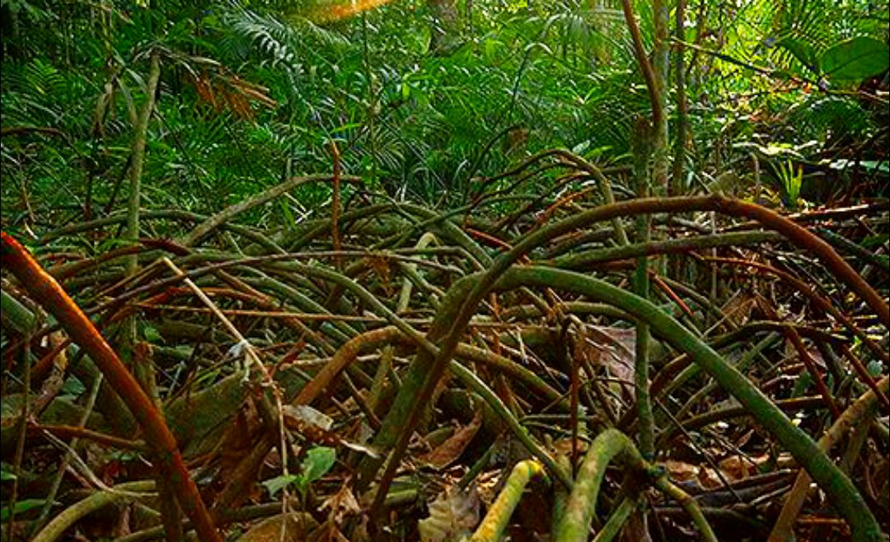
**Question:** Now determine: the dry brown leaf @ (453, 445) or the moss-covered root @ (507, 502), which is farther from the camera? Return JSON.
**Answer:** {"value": "dry brown leaf"}

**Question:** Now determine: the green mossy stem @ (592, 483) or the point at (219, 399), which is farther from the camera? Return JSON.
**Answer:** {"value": "point at (219, 399)"}

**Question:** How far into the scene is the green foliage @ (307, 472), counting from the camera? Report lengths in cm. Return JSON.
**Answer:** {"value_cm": 215.6}

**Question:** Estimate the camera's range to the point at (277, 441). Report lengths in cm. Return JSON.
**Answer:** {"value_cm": 228.1}

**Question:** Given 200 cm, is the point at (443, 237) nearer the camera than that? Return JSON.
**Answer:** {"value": false}

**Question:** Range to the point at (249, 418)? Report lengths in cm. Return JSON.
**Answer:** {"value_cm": 231.2}

